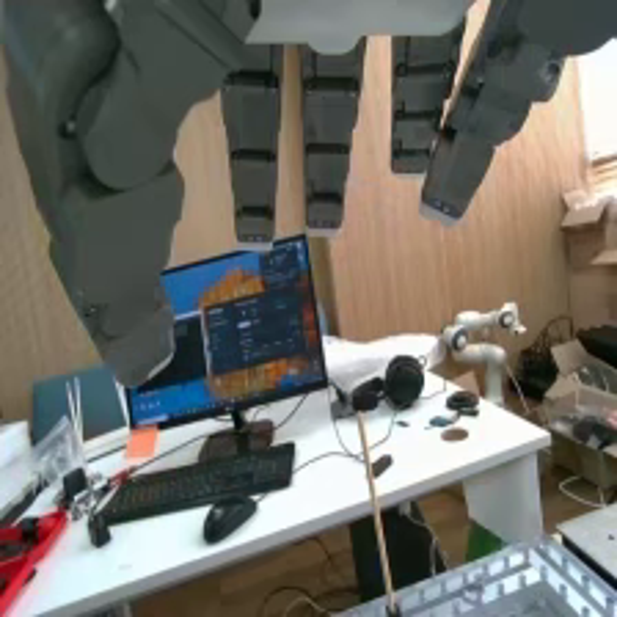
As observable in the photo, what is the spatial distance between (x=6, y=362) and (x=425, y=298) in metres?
2.81

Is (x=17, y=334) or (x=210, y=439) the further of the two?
(x=17, y=334)

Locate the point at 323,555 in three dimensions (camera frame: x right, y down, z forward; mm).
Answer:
(54, 911, 1829)

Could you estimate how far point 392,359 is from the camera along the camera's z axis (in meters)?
1.05

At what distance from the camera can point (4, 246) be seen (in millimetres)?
2405

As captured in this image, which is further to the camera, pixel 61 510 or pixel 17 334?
pixel 17 334

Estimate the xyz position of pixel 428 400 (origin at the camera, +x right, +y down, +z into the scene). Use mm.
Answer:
(309, 189, 1007)

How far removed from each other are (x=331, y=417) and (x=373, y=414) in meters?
0.12

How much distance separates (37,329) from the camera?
8.030 feet

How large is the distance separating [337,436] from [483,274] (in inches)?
88.48

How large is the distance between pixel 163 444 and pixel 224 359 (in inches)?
12.90

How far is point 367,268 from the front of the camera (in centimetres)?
257.5

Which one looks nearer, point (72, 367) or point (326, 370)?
point (326, 370)

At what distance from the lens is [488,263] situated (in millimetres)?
2794

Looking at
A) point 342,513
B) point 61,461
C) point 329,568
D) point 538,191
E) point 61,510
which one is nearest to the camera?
point 342,513

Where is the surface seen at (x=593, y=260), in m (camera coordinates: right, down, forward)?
(1.973, -0.247, 2.625)

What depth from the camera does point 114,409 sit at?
234.8 centimetres

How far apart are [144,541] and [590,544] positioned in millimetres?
712

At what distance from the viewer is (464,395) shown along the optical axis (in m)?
0.96

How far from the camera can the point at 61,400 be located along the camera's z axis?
7.701 ft

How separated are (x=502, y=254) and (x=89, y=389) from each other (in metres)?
2.93

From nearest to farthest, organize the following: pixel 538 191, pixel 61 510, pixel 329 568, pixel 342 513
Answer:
pixel 342 513
pixel 61 510
pixel 329 568
pixel 538 191

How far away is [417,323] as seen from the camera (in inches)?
104.26
